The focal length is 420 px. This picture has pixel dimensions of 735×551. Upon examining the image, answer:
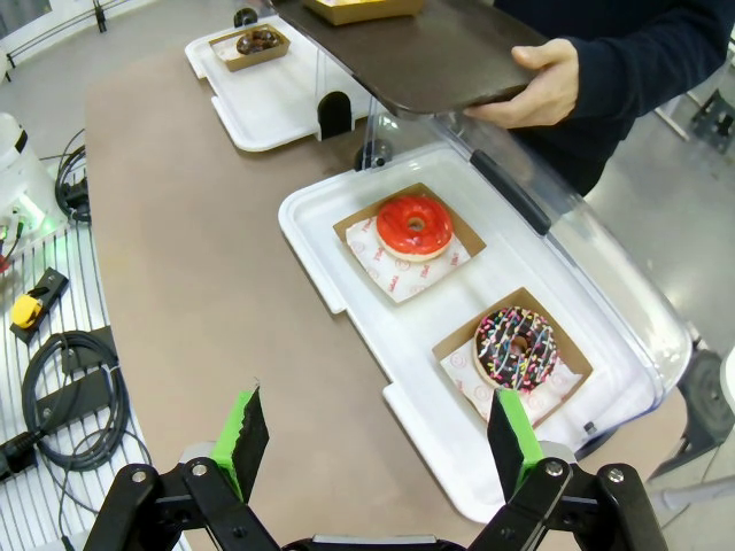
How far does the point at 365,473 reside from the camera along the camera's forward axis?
1.261 ft

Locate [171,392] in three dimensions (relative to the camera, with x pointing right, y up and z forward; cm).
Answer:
(-21.7, -11.9, 41.4)

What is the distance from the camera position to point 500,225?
1.780 feet

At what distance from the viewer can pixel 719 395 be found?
941 mm

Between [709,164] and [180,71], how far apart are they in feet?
10.449

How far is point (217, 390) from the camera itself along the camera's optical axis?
1.374 ft

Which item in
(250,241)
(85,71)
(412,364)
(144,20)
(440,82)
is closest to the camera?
(440,82)

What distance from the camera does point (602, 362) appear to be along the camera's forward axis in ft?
1.472

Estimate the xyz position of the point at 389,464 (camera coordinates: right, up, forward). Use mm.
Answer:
(22, -180, 390)

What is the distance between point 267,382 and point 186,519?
34.5 cm

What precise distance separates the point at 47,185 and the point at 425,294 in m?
0.802

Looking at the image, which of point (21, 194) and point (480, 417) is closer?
point (480, 417)

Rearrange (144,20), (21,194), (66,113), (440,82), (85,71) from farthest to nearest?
(144,20)
(85,71)
(66,113)
(21,194)
(440,82)

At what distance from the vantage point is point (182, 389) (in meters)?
0.416

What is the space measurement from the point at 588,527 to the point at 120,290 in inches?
21.44

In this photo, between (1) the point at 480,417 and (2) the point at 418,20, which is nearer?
(1) the point at 480,417

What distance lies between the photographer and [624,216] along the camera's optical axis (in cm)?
180.9

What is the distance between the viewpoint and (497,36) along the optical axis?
431mm

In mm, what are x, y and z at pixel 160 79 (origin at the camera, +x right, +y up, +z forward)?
(-433, 427, 717)

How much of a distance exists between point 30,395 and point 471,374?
68.1cm

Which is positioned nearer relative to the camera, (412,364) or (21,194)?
(412,364)

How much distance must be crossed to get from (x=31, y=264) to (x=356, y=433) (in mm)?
742

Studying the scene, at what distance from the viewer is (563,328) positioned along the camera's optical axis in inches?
16.86
